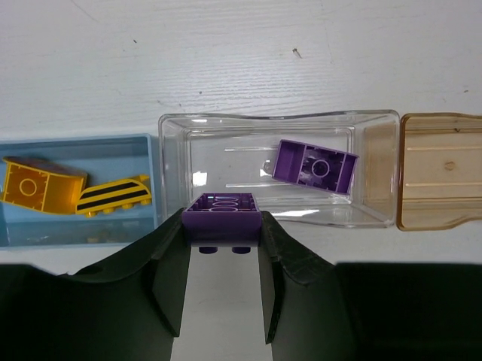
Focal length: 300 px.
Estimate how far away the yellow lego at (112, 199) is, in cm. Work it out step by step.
Actual size ≈ 2.1 cm
Edges: (109, 182), (115, 209)
Size in the image = √((115 − 109)² + (209 − 182)²) = 28 px
Distance = focal length × actual size / size in the image = 300 × 2.1 / 28 = 22.5 cm
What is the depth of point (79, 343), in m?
0.050
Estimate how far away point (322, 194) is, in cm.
26.5
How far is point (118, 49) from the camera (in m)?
0.252
